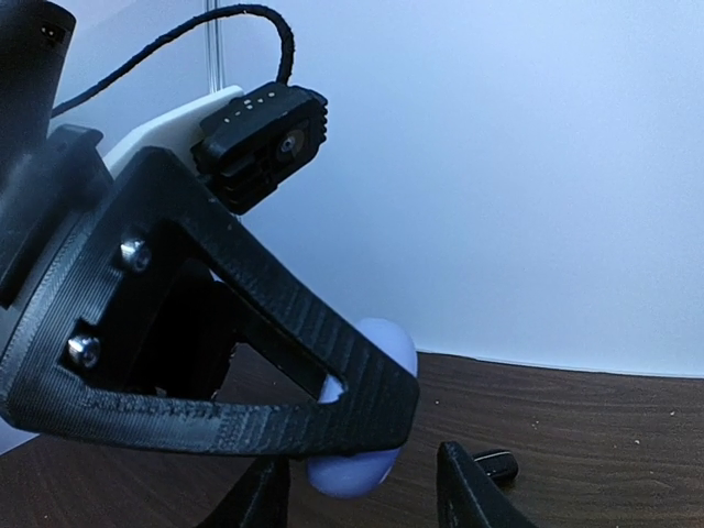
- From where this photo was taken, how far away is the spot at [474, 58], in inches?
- The camera is 20.0in from the spot at [474, 58].
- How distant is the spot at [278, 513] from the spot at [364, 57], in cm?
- Looks like 67.7cm.
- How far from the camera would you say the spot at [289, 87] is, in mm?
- The depth is 129mm.
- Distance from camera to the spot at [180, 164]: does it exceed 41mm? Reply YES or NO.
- YES
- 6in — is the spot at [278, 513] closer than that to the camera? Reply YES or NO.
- YES
